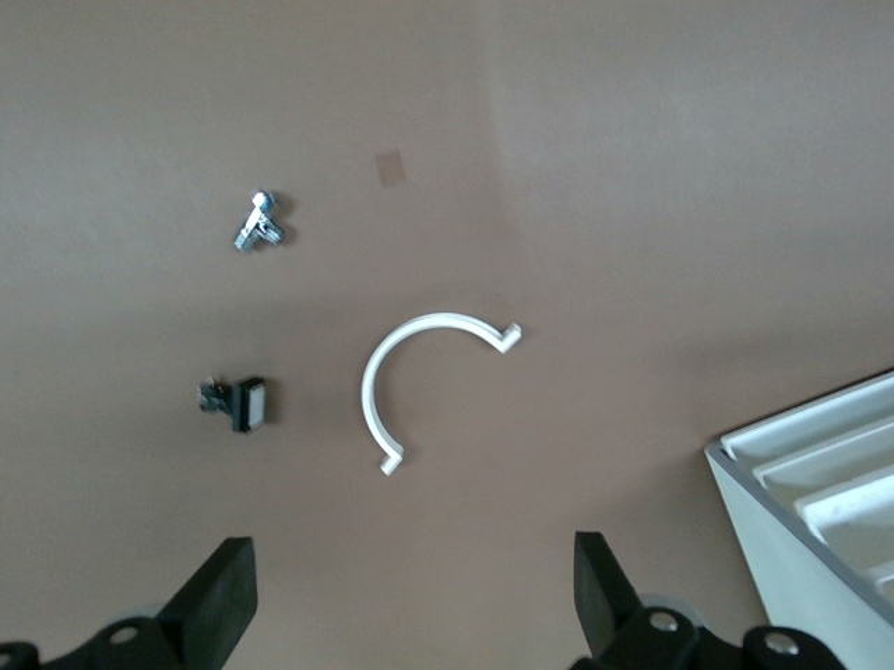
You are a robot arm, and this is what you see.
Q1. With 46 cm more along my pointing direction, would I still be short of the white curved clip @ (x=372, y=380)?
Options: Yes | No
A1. No

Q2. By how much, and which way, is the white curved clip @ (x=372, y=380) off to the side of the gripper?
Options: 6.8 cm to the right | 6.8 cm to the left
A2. 6.8 cm to the left

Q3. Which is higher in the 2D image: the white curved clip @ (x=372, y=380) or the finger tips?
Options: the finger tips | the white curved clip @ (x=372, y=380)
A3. the white curved clip @ (x=372, y=380)

